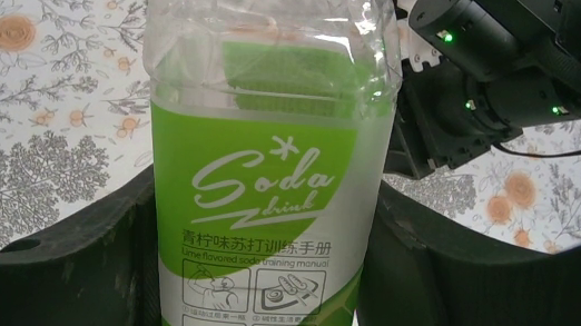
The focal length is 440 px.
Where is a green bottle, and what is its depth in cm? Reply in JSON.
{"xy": [272, 119], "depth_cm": 8.2}
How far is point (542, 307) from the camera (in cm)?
4.3
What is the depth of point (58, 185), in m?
0.378
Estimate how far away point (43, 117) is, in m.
0.395
